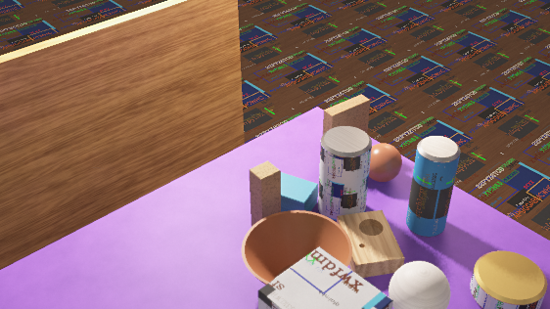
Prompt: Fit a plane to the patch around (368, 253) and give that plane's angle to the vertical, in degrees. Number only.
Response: 90

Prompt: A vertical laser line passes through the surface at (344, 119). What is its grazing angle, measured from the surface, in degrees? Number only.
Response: 0

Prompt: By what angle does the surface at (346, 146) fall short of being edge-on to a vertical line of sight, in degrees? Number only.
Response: 90

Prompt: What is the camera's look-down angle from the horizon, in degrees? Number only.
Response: 37

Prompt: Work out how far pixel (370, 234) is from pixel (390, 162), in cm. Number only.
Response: 12

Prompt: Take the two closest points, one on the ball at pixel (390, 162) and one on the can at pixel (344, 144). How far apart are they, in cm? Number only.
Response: 3

